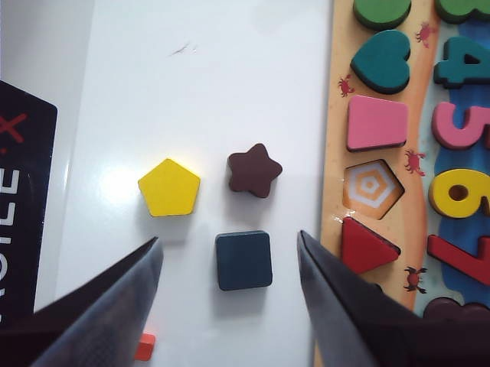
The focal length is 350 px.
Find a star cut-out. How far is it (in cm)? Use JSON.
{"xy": [254, 170], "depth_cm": 21.2}
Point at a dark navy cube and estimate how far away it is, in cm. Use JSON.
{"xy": [242, 251], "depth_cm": 20.8}
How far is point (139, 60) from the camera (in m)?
0.222
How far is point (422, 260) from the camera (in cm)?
20.7
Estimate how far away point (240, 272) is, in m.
0.207
